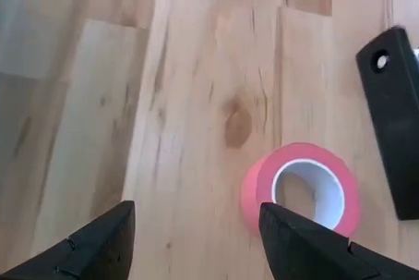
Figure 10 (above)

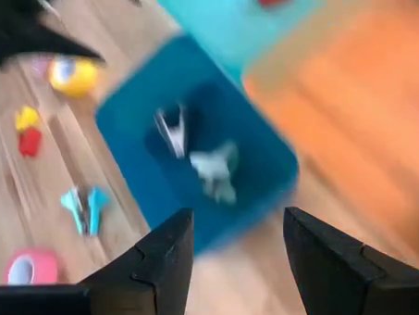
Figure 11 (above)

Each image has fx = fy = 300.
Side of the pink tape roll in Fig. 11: left.
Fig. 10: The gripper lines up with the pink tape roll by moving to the right.
